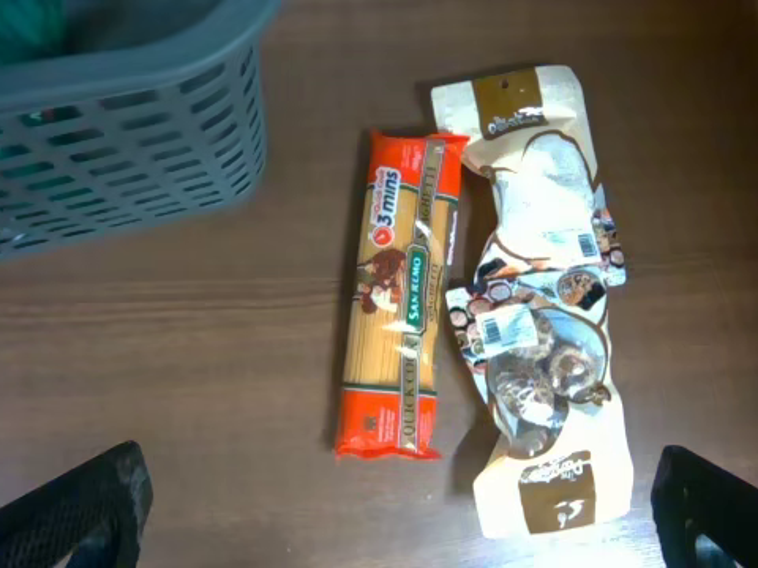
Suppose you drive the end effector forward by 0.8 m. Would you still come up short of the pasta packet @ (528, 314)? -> No.
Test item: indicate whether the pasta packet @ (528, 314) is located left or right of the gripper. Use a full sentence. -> To reach the pasta packet @ (528, 314), the hand has to go right.
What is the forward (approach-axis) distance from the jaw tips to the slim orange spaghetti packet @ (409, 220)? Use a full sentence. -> Projected onto the approach axis, the distance from the fingertips to the slim orange spaghetti packet @ (409, 220) comes to 37.1 cm.
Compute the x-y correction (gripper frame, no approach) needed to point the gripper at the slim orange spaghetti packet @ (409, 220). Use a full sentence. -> The alignment correction needed for the slim orange spaghetti packet @ (409, 220) in gripper coordinates is 0.4 cm right and 6.9 cm down.
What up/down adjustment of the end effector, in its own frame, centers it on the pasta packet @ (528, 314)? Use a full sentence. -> For the arm to point straight at the pasta packet @ (528, 314), its up/down shift in the tool frame is 15.0 cm down.
